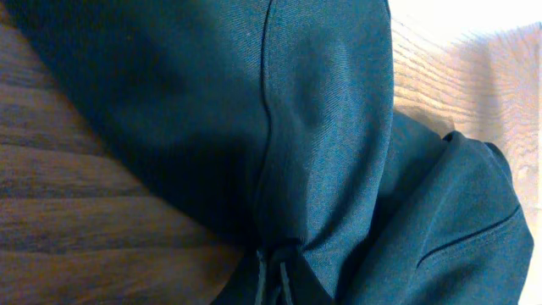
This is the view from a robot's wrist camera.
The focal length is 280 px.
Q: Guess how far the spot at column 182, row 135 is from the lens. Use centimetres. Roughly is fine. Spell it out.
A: eight centimetres
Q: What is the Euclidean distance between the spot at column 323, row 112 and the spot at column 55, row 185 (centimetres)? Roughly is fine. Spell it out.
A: nine centimetres
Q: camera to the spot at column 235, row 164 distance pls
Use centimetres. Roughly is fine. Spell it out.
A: nine centimetres
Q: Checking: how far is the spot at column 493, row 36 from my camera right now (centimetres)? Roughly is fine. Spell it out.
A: thirty-four centimetres
